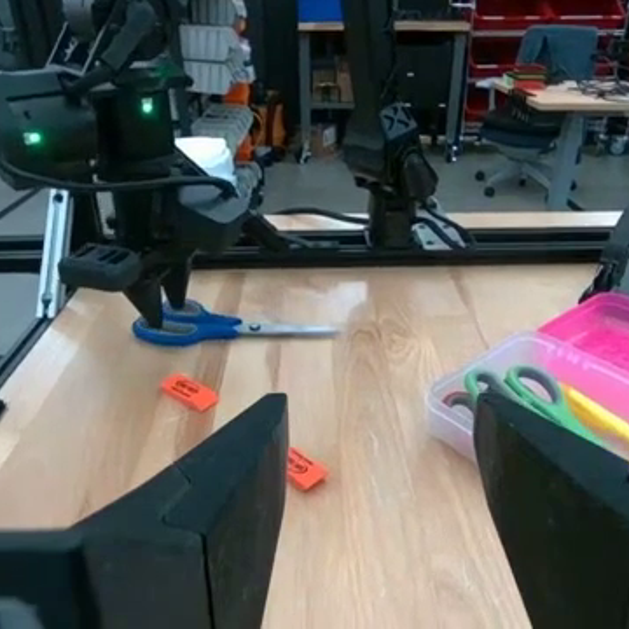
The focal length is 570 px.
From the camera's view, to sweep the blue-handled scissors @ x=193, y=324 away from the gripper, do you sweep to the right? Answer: no
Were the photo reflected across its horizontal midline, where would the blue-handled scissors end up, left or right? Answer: left
